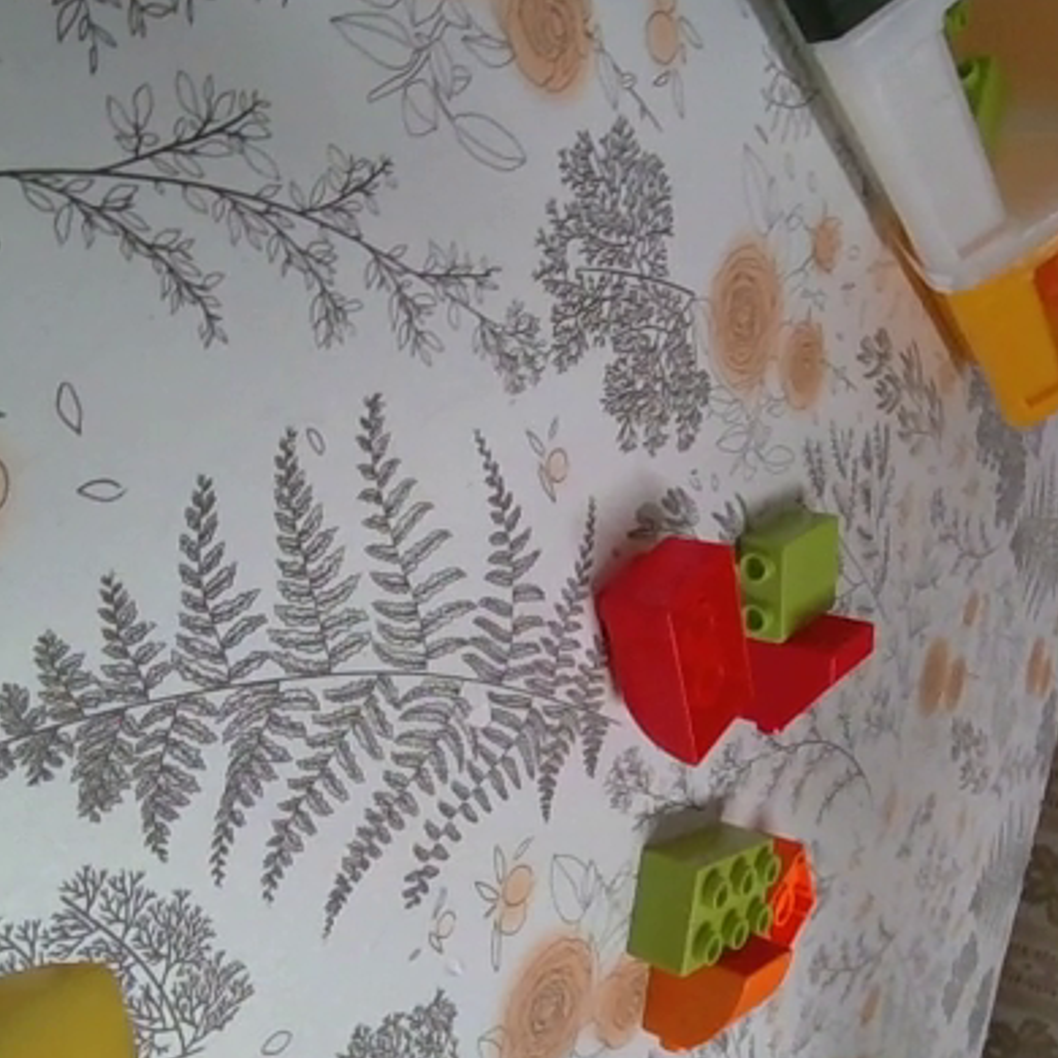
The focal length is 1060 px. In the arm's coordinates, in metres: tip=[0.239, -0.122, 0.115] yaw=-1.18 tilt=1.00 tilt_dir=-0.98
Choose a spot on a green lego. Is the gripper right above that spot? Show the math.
Green lego: pixel (703, 907)
Where the gripper would land: (31, 757)
Gap right in the image ≈ 0.160 m
Gap up in the image ≈ -0.102 m
Image right, in the arm's axes = (cos(yaw), sin(yaw)) = (cos(-1.18), sin(-1.18)) = (0.381, -0.925)
Image up, in the arm's axes = (-sin(yaw), cos(yaw)) = (0.925, 0.381)
Move = gap right · image right + gap up · image up = 0.160 · (0.381, -0.925) + (-0.102) · (0.925, 0.381) = (-0.033, -0.187) m
New position = tip + move = (0.239, -0.122) + (-0.033, -0.187) = (0.206, -0.309) m
Distance to move = √((-0.033)² + (-0.187)²) = 0.190 m
Lined up (within 0.02 m)? 0.190 ≥ 0.02, so no
